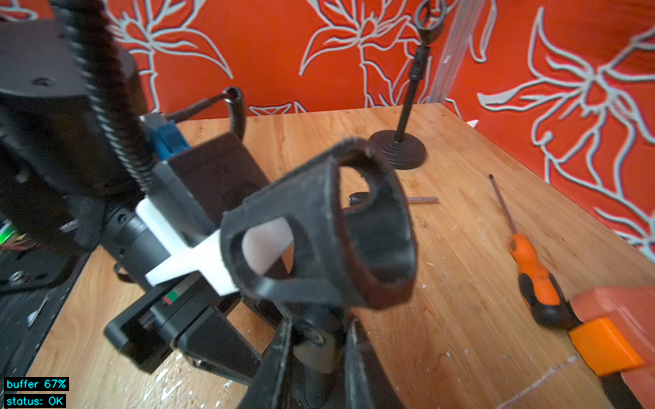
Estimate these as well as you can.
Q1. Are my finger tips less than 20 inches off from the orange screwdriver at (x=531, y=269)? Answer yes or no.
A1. yes

